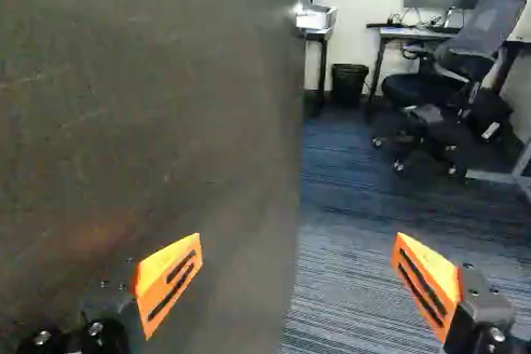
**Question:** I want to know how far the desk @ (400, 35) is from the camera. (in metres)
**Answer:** It's about 2.10 metres away.

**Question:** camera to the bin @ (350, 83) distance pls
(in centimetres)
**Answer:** The bin @ (350, 83) sits about 265 centimetres away.

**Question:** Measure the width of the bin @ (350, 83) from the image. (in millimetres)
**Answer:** Close to 324 millimetres.

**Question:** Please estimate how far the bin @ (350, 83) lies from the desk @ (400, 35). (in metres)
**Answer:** They're about 0.65 metres apart.

